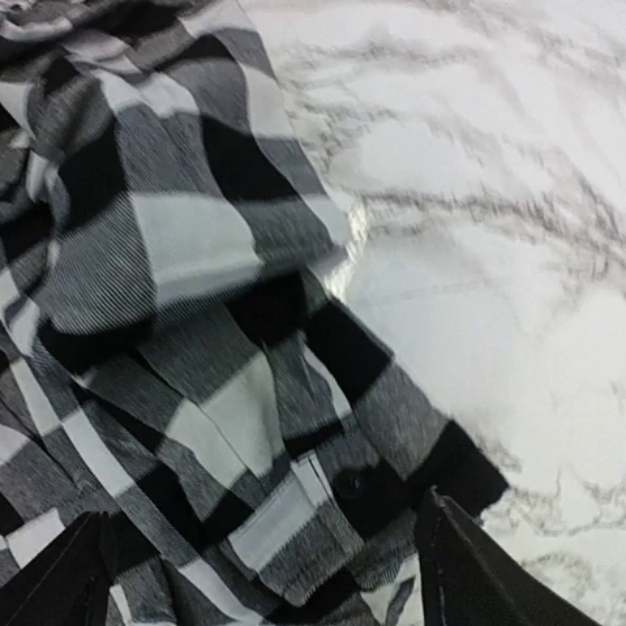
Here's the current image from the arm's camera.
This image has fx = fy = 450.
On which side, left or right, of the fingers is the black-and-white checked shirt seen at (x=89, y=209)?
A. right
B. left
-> B
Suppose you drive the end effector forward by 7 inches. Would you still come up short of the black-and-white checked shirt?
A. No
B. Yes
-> A
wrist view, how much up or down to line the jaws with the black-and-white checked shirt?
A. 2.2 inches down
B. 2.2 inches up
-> B
